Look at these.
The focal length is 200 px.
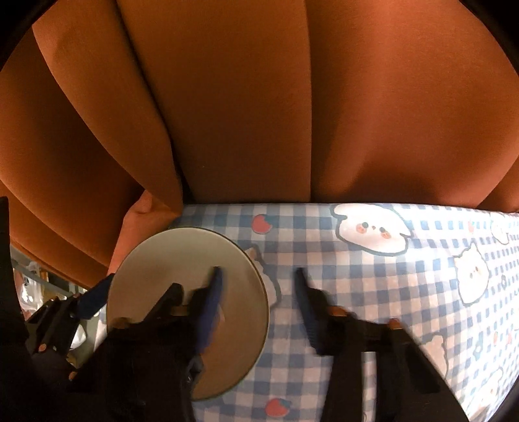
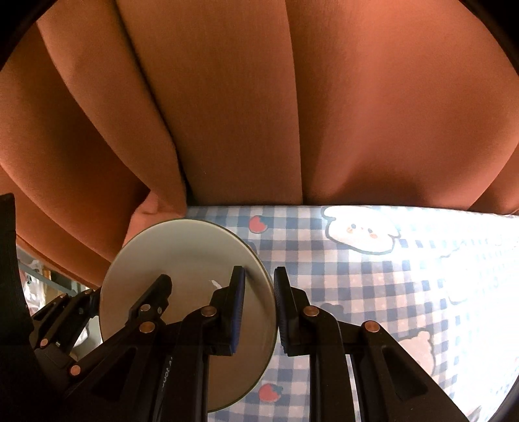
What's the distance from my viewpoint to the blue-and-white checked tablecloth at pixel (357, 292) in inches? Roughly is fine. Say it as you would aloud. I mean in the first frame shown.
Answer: six inches
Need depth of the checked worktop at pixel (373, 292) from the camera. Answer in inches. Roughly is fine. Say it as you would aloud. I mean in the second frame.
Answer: seven inches
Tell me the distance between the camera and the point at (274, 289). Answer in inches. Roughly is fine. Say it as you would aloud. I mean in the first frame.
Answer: seven inches
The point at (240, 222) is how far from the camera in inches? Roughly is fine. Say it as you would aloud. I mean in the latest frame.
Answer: nine inches
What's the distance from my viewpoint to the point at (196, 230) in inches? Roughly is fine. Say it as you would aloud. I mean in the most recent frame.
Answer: five inches
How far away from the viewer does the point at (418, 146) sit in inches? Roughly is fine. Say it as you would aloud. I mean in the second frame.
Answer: six inches
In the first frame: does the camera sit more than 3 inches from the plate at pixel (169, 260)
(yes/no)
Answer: yes
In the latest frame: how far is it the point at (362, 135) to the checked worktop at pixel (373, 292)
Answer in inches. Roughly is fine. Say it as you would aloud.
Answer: six inches
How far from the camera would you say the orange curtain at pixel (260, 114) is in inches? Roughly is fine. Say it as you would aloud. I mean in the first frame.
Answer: five inches
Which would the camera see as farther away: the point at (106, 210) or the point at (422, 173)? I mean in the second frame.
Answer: the point at (106, 210)
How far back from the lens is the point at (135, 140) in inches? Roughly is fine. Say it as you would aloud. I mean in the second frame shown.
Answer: five inches
